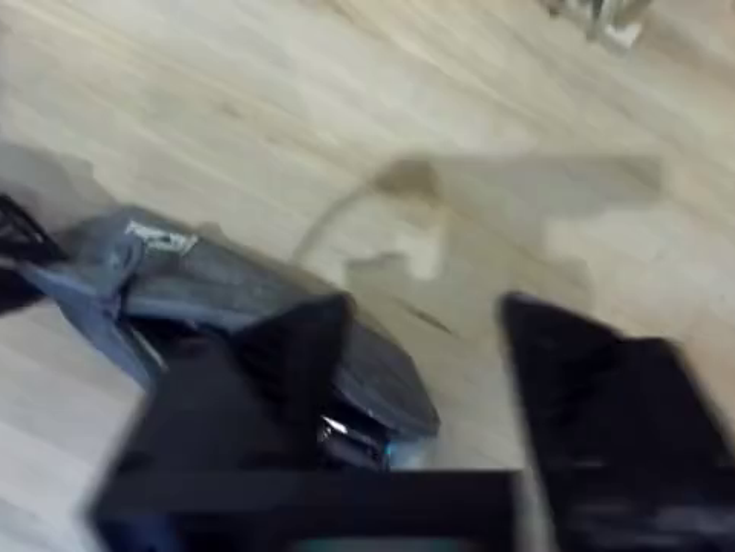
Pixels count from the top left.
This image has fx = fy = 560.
distance from camera to the bag near column 216, row 299?
28.4 cm.
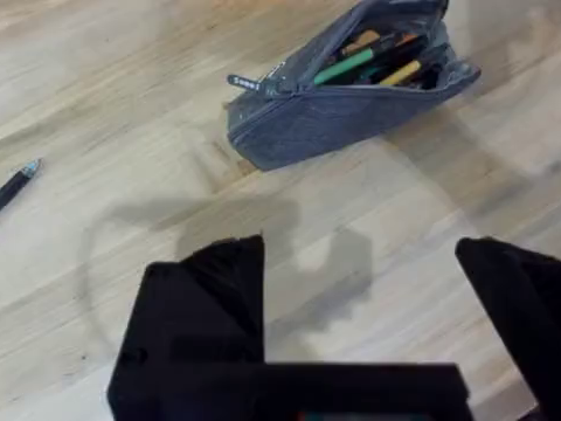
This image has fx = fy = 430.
distance from camera to the bag near column 344, row 87?
34.6 cm.
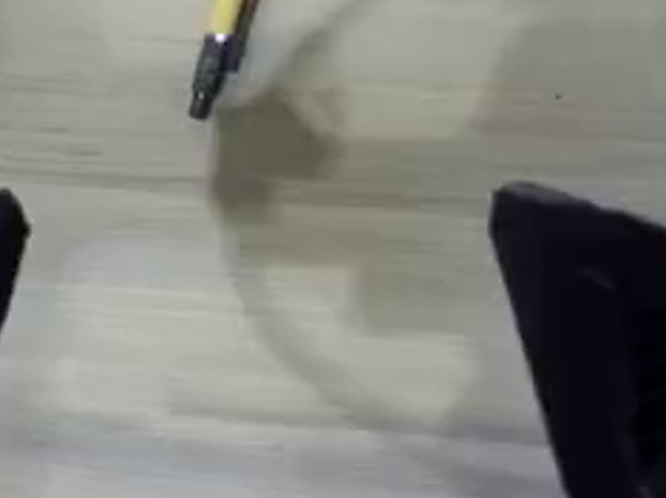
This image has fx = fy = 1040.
distance from camera to pixel column 661, row 190?
39.5 cm.
